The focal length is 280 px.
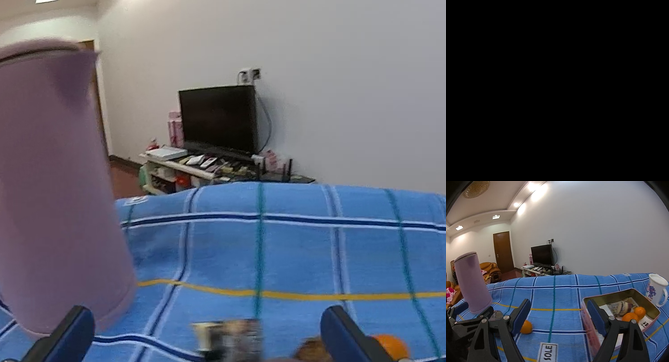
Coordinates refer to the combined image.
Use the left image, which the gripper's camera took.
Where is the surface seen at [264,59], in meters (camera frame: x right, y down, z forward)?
(0.266, -0.778, 1.609)

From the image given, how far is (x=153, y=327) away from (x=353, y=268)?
19.0 centimetres

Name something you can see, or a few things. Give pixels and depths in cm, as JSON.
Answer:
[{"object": "blue checked cloth", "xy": [304, 247], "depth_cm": 25.0}, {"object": "tall purple jug", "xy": [40, 198], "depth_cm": 14.9}]

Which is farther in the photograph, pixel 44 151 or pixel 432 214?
pixel 432 214

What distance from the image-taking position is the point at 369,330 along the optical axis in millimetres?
173

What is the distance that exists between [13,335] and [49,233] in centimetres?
12.5

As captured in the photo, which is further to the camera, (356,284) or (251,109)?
(251,109)

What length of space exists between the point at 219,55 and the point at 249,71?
13.47 inches

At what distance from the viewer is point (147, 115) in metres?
2.923

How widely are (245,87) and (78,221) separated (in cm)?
158.2

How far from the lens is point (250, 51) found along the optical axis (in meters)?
1.678

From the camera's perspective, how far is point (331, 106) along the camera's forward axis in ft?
4.453

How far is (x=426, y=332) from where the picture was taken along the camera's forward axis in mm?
156

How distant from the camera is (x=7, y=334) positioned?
16.4 cm

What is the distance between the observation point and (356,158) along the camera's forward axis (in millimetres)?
1321

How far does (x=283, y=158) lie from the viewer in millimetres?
1636

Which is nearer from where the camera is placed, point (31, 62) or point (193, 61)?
point (31, 62)

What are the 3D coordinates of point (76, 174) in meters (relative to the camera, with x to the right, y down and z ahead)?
(-0.099, -0.007, 0.168)
